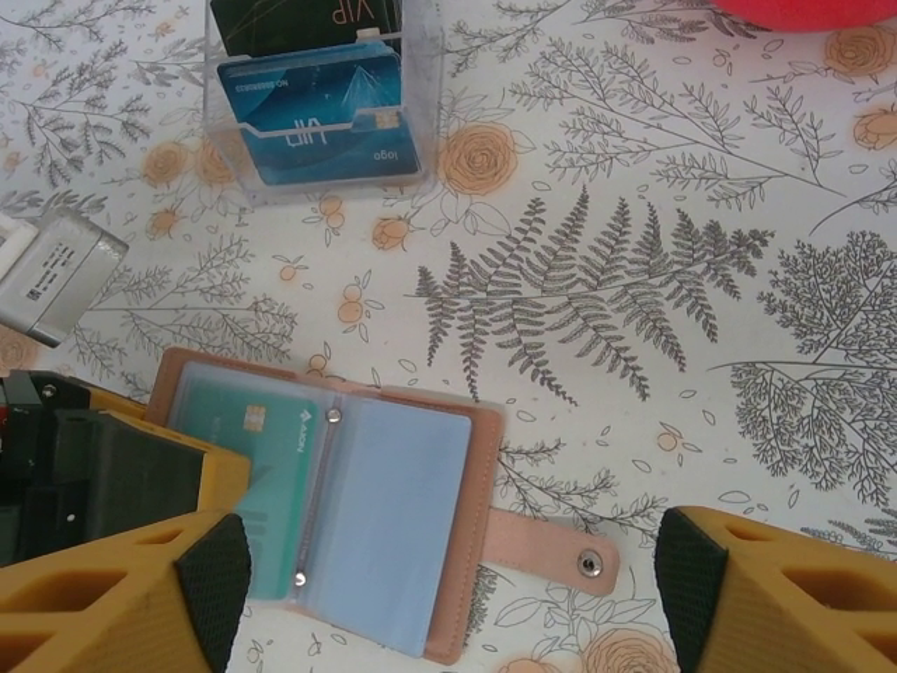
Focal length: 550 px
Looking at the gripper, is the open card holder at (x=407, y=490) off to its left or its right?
left

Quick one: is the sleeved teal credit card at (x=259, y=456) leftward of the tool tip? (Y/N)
Y

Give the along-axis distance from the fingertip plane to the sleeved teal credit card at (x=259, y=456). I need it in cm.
13.1

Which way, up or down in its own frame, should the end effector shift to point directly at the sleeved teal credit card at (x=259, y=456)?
down

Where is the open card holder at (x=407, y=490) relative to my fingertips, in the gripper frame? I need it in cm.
1.9 to the left; 9.4 down; 11.7 forward

